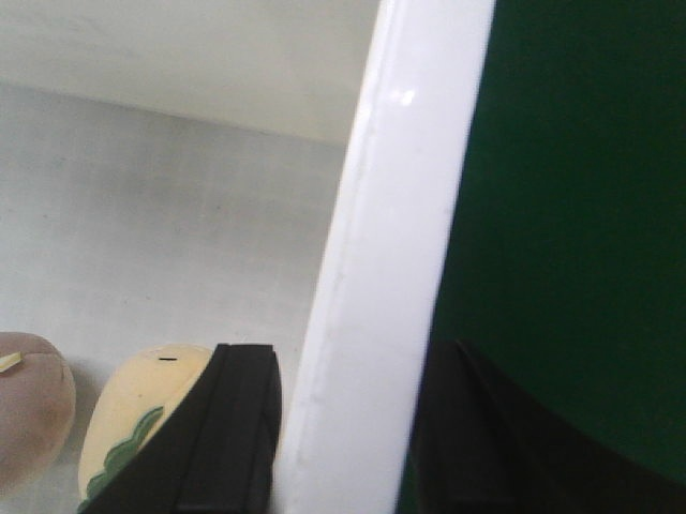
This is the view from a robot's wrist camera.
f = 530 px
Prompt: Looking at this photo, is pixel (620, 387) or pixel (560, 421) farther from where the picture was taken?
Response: I'd go with pixel (620, 387).

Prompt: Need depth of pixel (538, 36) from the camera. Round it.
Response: 36 cm.

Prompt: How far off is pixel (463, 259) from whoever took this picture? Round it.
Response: 35 cm, roughly.

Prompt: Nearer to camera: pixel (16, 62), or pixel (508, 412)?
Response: Pixel (508, 412) is nearer the lens.

